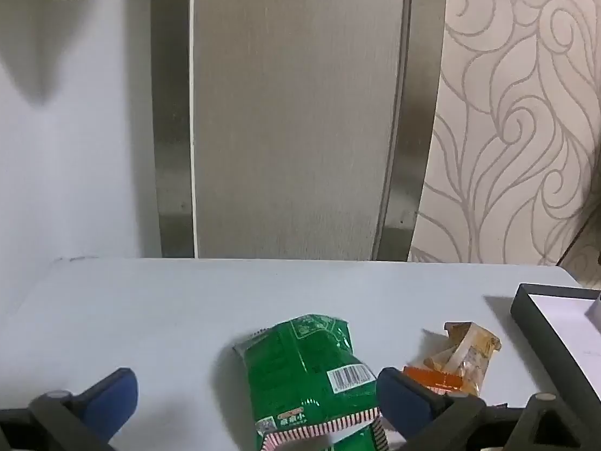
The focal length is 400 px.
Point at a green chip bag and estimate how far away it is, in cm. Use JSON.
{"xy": [309, 387], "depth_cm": 26.9}
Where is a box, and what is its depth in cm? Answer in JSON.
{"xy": [586, 348], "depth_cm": 36.4}
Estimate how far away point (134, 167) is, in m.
0.576
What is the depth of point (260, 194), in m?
0.555
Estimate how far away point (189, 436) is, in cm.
28.5
